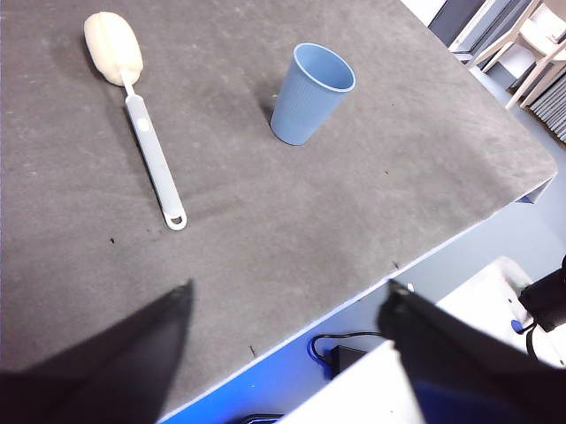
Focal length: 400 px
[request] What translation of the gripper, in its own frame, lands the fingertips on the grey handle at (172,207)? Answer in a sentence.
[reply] Measured from the fingertips in the tool frame, the grey handle at (172,207) lies 11.5 cm to the left, 6.0 cm down and 25.4 cm forward.
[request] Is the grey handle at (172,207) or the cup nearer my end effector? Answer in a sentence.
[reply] Relative to the fingertips, the closer of the grey handle and the cup is the grey handle.
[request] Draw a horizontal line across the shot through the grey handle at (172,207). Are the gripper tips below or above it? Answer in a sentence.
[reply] In the shot, the gripper tips are below the grey handle at (172,207).
